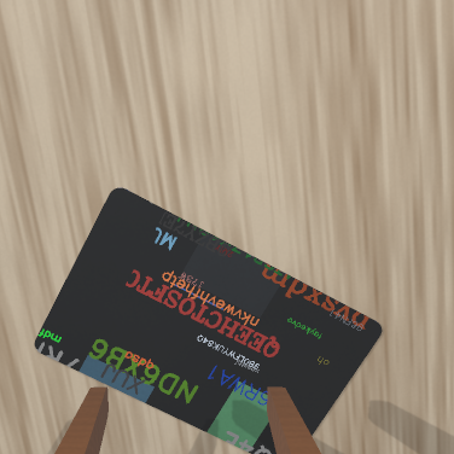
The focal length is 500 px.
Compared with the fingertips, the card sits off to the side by 0.4 cm to the right.
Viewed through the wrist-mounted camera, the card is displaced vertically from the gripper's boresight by 0.3 cm up.
